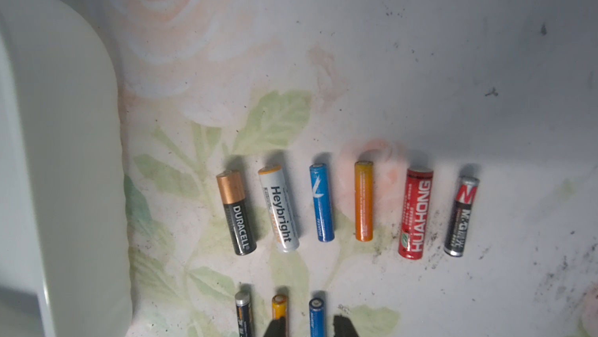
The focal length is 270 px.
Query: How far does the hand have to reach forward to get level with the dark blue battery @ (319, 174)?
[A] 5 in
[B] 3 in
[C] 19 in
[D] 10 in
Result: [B] 3 in
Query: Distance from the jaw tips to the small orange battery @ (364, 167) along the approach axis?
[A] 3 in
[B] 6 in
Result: [A] 3 in
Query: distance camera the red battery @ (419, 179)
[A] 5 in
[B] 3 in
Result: [A] 5 in
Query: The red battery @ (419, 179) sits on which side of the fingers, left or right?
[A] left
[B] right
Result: [B] right
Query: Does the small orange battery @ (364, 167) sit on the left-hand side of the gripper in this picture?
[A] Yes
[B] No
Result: [B] No
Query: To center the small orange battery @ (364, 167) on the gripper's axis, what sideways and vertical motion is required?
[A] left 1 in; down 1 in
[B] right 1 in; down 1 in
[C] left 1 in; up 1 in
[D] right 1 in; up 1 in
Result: [D] right 1 in; up 1 in
